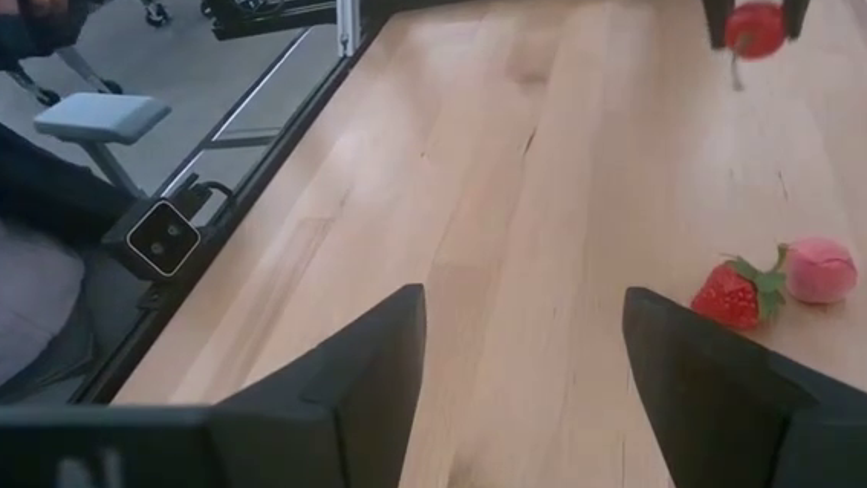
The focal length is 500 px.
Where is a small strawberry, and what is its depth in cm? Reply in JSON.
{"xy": [740, 300], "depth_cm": 23.1}
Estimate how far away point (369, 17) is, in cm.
62.9
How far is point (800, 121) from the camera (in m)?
0.334
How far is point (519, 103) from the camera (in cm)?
43.3
